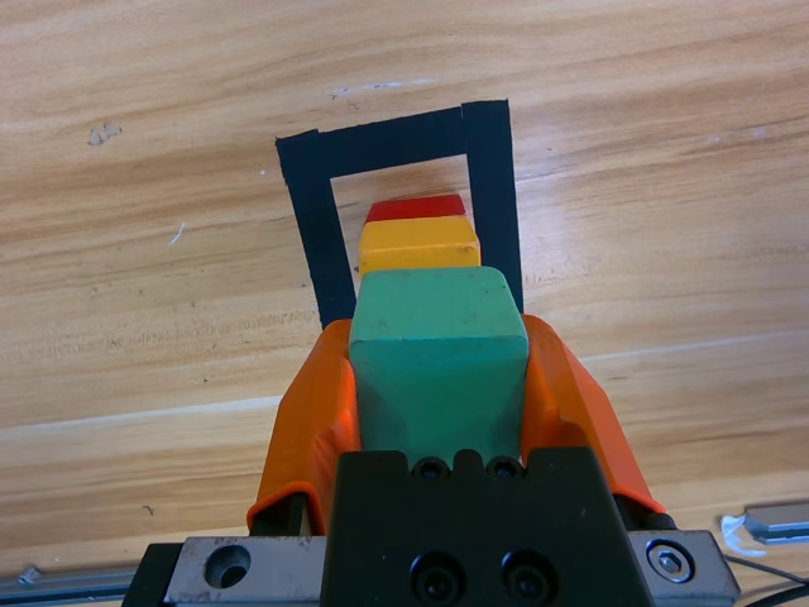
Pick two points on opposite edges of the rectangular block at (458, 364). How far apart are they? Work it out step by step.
Physical span ~ 4.0 cm
Endpoints: (353, 370), (526, 361)
Span in the image = sqrt((526 - 353)**2 + (370 - 361)**2) = 173 px
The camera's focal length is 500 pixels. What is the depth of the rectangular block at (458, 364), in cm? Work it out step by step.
Distance from the camera = focal length * physical span / span in the image = 500 * 4.0 / 173 = 11.6 cm
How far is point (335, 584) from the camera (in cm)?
6.2
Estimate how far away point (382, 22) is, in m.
0.20
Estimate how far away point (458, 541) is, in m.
0.07
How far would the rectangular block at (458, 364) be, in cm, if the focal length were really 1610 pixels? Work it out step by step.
Distance from the camera = focal length * physical span / span in the image = 1610 * 4.0 / 173 = 37.2 cm
